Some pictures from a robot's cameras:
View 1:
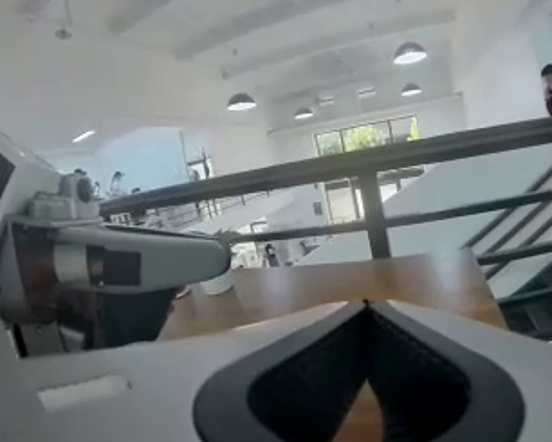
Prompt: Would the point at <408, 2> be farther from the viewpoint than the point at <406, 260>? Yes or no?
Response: yes

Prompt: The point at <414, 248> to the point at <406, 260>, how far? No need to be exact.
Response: About 1.5m apart.

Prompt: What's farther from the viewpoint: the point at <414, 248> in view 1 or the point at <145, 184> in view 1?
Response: The point at <145, 184> in view 1, I'd say.

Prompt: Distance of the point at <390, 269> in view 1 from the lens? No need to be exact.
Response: The point at <390, 269> in view 1 sits about 0.6m away.

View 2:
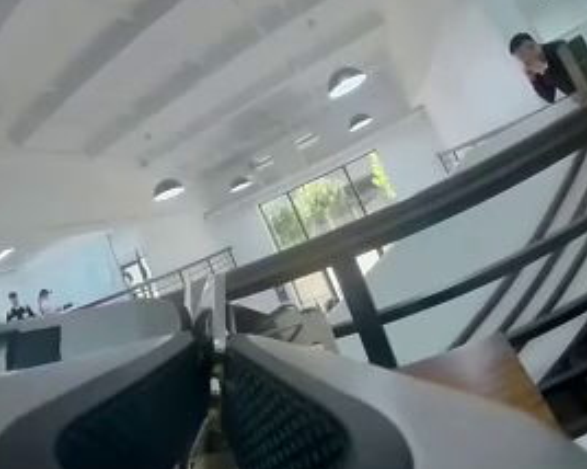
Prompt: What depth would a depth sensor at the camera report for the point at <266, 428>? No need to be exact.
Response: Around 0.1m.

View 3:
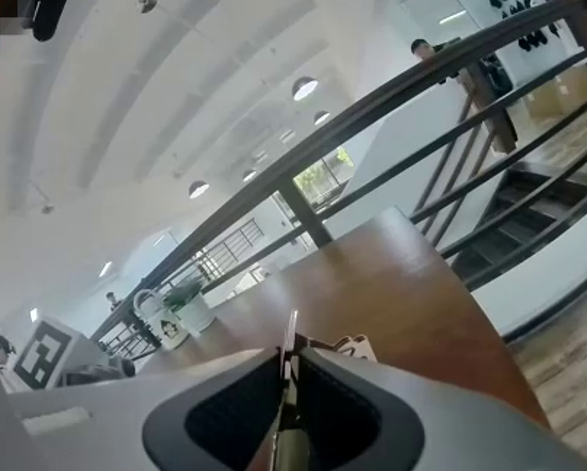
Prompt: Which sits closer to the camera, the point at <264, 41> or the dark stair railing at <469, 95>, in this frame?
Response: The dark stair railing at <469, 95> is closer to the camera.

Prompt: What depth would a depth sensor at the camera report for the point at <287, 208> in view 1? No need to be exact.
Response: Maybe 6.5m.

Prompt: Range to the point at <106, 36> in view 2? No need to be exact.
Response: It's 2.8m away.

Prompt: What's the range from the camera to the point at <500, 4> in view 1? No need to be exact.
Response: Around 1.7m.

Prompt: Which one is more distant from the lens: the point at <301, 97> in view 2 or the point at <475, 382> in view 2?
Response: The point at <301, 97> in view 2 lies farther out.

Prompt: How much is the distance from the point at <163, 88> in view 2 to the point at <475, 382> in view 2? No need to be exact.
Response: They're about 5.0m apart.

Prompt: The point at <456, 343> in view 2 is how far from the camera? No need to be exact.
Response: Roughly 2.0m from the viewpoint.

